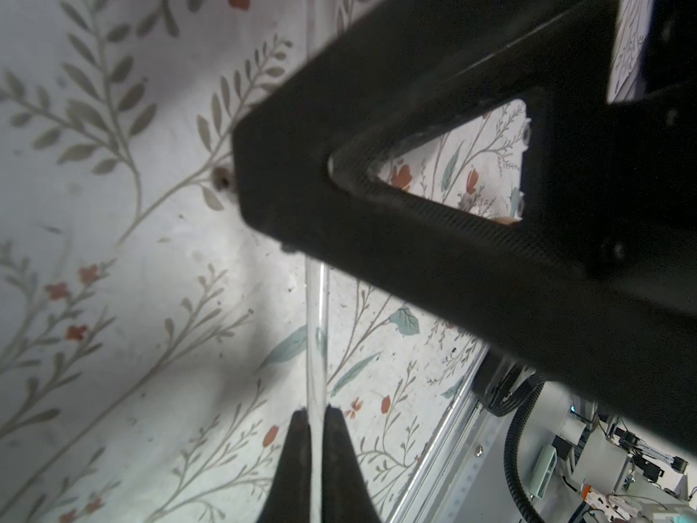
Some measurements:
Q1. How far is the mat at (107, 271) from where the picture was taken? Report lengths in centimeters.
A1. Looks like 6.2 centimeters.

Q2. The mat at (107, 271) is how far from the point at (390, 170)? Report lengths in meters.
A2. roughly 0.096 meters

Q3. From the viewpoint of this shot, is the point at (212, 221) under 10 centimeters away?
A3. yes

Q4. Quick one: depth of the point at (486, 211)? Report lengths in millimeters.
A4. Close to 178 millimeters.

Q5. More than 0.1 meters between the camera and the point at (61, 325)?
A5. no

